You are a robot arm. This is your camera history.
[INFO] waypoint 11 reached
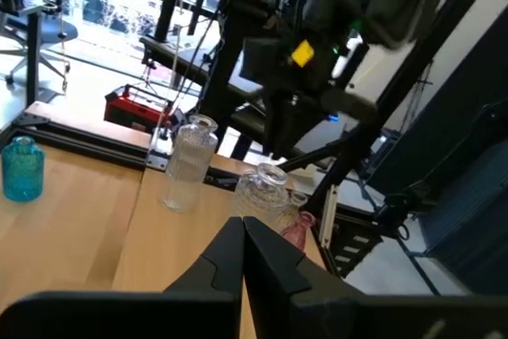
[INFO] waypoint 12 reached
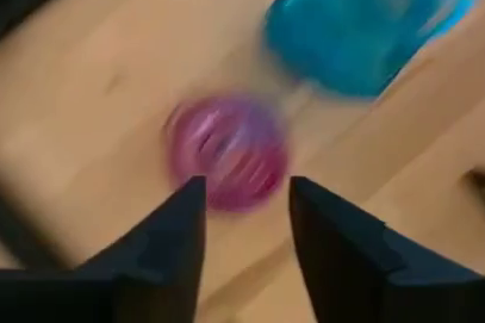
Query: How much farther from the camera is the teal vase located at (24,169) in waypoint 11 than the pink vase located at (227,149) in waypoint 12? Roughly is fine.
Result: 0.25 metres
